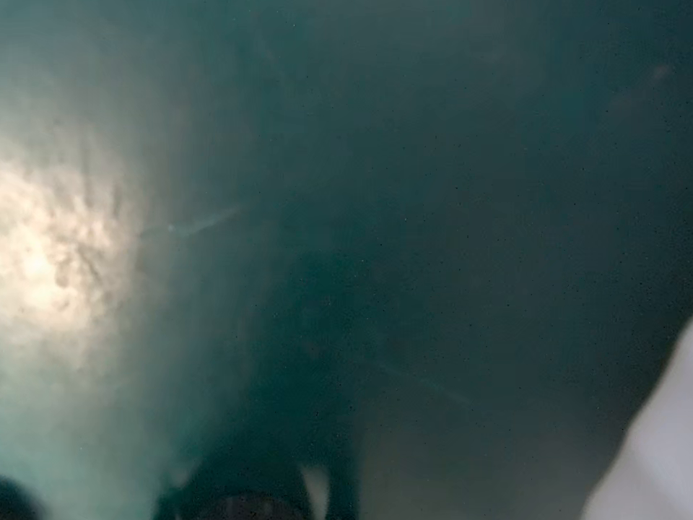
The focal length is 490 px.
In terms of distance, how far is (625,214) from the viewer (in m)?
0.08

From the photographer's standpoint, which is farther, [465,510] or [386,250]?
[465,510]

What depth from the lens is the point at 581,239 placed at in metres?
0.08

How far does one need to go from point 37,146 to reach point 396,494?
8.0 cm

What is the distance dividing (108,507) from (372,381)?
5.3 centimetres

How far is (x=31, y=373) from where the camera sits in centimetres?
6.7

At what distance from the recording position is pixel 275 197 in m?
0.07

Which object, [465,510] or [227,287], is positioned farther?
[465,510]

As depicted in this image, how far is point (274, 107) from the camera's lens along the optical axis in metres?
0.06

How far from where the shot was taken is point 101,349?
0.07m

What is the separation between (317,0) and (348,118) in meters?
0.01

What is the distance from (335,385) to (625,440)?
51 mm

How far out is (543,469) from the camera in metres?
0.09

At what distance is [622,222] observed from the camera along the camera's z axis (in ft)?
0.26

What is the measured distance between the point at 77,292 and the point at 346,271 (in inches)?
1.55

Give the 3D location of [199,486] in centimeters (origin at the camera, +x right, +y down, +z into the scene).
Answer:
(-2.6, 3.8, 8.1)

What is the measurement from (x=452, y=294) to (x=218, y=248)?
0.04 metres

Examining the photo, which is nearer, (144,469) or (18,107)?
(18,107)

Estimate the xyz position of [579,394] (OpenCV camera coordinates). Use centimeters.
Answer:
(3.6, 2.1, 8.8)

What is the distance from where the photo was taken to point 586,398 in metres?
0.09

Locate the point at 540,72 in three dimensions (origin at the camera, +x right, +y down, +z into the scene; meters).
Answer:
(0.022, -0.021, 0.068)
